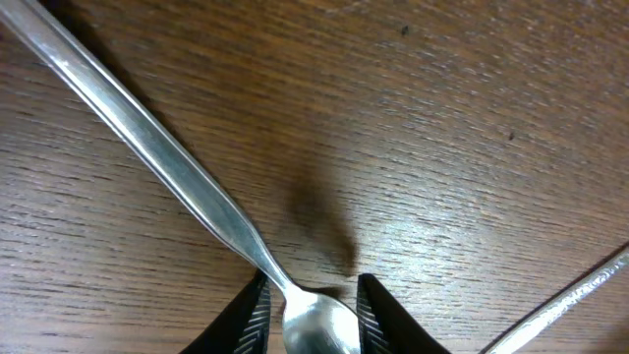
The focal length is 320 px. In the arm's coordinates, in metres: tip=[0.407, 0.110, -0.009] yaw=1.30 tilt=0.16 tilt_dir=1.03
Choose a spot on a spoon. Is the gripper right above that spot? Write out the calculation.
Spoon: at (319, 324)
Where the gripper would land: (310, 279)
Offset right in the picture ≈ 0.002 m
Offset up in the picture ≈ -0.019 m
Picture right, in the arm's axes = (cos(yaw), sin(yaw)) = (cos(1.30), sin(1.30)) = (0.267, 0.964)
Picture up, in the arm's axes = (-sin(yaw), cos(yaw)) = (-0.964, 0.267)
Move = offset right × picture right + offset up × picture up = 0.002 × (0.267, 0.964) + (-0.019) × (-0.964, 0.267) = (0.019, -0.003) m
Goal = tip + move = (0.407, 0.110) + (0.019, -0.003) = (0.426, 0.107) m
Length of the move = √(0.019² + (-0.003)²) = 0.019 m
Lined up (within 0.02 m)? 0.019 < 0.02, so yes
